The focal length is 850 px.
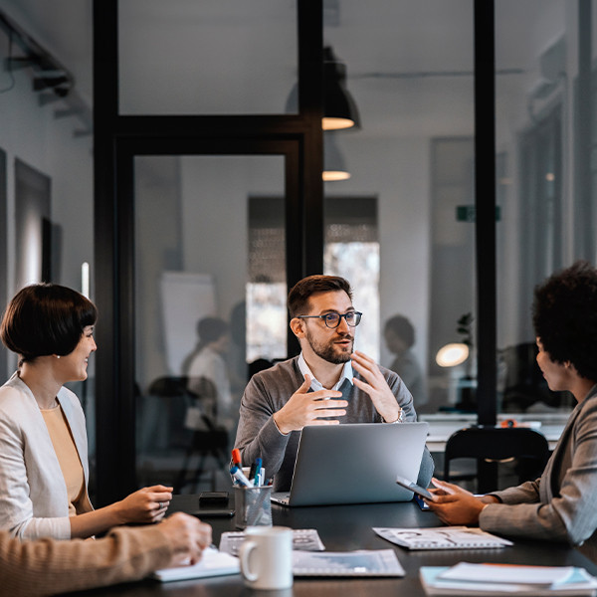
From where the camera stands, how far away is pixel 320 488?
236cm

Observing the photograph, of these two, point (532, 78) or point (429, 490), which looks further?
point (532, 78)

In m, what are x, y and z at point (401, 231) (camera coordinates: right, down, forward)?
(0.52, -0.34, 4.31)

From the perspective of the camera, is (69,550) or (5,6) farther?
(5,6)

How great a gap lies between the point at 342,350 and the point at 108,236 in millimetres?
1713

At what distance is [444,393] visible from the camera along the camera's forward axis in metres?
4.27

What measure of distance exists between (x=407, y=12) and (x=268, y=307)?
1665 mm

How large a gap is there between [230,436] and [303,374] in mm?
1359

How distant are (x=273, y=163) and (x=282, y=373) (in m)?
1.56

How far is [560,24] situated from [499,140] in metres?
0.68

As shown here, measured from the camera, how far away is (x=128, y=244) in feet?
14.1

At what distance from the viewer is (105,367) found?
4223mm

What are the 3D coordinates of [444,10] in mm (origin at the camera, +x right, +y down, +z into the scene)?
(745, -1471, 4340)

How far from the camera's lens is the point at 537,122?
169 inches

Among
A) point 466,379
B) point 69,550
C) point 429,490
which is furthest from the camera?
point 466,379

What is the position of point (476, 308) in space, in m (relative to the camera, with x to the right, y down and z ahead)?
(0.89, 0.05, 4.27)

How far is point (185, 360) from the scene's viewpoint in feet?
14.2

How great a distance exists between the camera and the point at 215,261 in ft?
14.3

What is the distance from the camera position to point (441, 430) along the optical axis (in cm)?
424

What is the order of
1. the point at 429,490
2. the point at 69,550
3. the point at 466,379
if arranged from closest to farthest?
the point at 69,550 → the point at 429,490 → the point at 466,379

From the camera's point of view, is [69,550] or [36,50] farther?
[36,50]

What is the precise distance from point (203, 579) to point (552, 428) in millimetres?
2959

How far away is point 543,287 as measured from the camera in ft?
6.82
